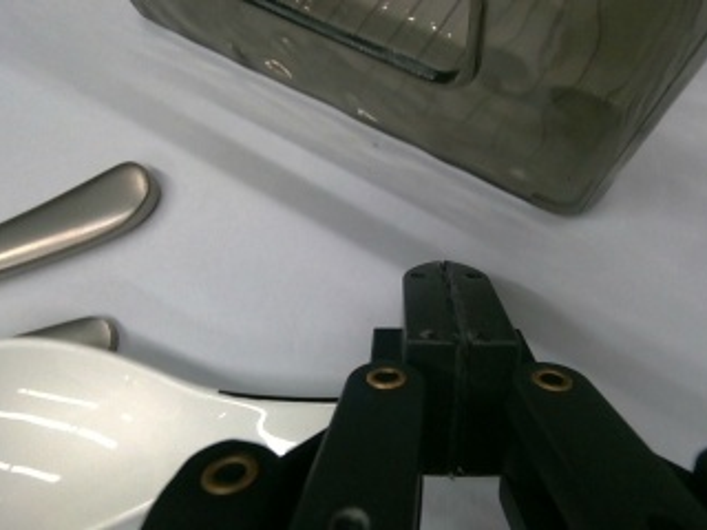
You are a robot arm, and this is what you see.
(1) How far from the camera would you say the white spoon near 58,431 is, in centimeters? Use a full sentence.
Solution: Seen from the camera, the white spoon near 58,431 lies at a depth of 9.0 cm.
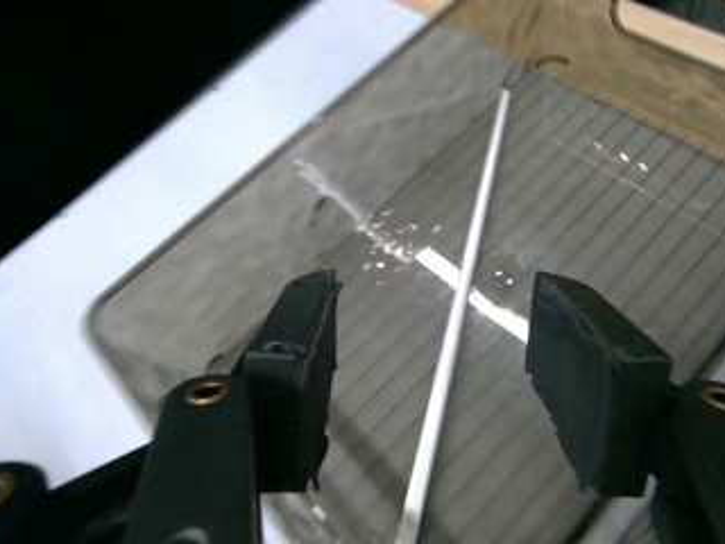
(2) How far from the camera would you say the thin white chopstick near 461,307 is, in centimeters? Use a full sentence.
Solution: Seen from the camera, the thin white chopstick near 461,307 lies at a depth of 21.9 cm.
